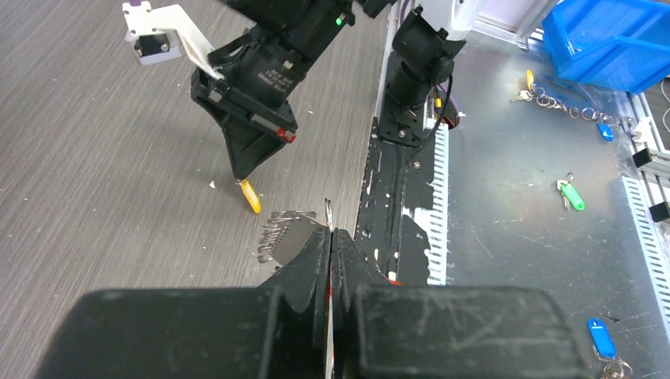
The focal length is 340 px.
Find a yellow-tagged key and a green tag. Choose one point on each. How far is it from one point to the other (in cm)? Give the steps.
Yellow-tagged key: at (247, 189), depth: about 41.2 cm
Green tag: at (570, 193), depth: about 55.5 cm
Gap in the image plane: about 49.2 cm
Depth gap = 55.5 - 41.2 = 14.3 cm
Distance = sqrt(gap in the image plane^2 + depth gap^2) = sqrt(49.2^2 + 14.3^2) = 51.2 cm
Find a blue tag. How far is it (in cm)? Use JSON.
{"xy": [604, 343], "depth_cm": 44.1}
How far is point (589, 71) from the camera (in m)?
0.677
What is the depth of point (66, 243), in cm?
36.5
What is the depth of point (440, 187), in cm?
50.8
